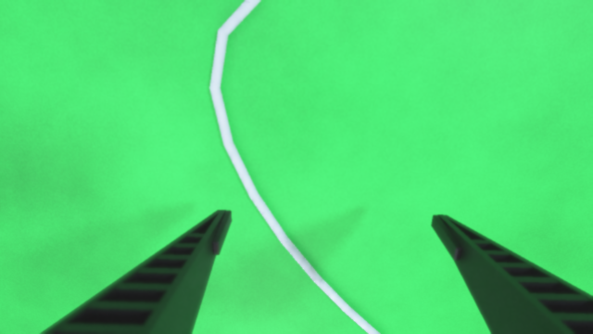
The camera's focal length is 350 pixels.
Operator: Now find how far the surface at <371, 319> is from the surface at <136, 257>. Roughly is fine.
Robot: 11 centimetres
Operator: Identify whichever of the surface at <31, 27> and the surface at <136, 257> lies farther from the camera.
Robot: The surface at <136, 257>
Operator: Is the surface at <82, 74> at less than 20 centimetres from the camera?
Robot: Yes
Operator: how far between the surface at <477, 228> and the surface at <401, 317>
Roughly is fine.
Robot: 6 centimetres
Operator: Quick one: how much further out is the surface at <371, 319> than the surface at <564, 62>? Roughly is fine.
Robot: 4 centimetres
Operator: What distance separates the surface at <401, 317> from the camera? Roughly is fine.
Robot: 17 centimetres
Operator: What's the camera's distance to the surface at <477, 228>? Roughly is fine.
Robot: 15 centimetres
